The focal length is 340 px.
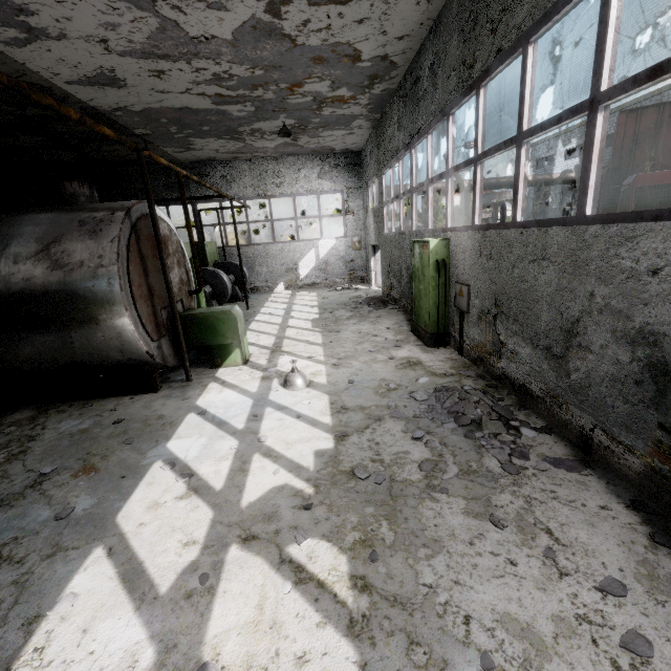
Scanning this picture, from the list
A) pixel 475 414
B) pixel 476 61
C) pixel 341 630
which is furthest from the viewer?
pixel 476 61

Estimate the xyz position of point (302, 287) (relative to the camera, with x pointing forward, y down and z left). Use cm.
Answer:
(1934, -275, 190)

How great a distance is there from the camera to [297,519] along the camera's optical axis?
339 cm

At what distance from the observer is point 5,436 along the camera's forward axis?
5.48 meters

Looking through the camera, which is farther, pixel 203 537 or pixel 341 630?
pixel 203 537

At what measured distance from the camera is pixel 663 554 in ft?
9.03

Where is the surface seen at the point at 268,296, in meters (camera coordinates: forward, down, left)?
(17.61, -2.06, 3.49)

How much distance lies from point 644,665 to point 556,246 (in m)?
3.89

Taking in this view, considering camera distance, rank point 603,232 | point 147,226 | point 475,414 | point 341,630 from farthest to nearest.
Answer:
point 147,226 > point 475,414 > point 603,232 > point 341,630

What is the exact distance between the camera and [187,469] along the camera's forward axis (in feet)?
14.1

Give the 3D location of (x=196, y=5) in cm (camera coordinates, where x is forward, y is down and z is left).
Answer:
(609, -598, 252)

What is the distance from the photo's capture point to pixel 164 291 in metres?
7.33

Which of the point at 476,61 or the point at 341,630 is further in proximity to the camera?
the point at 476,61

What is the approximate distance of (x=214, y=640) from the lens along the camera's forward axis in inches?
94.7

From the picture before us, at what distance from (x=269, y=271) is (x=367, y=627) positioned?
17949 mm

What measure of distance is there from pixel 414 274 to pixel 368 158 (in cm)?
965

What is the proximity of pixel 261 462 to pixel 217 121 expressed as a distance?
40.1 feet

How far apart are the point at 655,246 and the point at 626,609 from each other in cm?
291

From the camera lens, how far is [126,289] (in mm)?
5941

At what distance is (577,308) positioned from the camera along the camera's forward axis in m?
3.96

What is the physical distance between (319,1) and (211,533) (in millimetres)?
8717

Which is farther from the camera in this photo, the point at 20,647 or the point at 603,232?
the point at 603,232

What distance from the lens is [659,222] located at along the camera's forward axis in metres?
2.93
